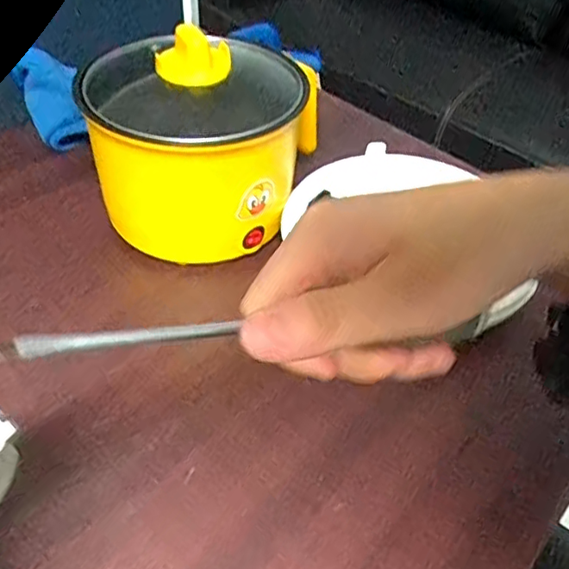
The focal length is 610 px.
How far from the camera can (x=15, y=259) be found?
20.05 inches

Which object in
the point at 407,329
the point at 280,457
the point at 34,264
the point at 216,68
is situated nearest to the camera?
the point at 407,329

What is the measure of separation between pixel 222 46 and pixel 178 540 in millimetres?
347

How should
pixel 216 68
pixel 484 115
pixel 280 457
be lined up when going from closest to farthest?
pixel 280 457, pixel 216 68, pixel 484 115

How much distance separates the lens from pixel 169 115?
540mm

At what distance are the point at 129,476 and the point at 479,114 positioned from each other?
0.469m

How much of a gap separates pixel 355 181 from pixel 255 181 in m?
0.184

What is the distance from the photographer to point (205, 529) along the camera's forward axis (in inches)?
13.93

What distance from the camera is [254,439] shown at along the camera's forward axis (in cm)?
38.4

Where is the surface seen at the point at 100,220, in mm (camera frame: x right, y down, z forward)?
(-160, -56, 529)

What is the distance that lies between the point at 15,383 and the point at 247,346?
0.936 ft

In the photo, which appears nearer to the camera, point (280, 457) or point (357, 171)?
point (280, 457)

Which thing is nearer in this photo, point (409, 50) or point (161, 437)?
point (161, 437)

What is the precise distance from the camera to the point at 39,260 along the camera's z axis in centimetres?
50.8

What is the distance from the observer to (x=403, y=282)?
198mm

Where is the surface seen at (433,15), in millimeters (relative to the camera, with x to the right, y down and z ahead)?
(140, -253, 573)

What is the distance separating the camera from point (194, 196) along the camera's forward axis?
452mm

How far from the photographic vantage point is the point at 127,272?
1.627 ft

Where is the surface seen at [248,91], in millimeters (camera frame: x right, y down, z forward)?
(-30, -163, 515)

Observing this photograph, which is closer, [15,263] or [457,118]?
[15,263]

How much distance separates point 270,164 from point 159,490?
0.243 metres

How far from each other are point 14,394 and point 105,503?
102mm

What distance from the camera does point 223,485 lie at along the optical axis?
371mm
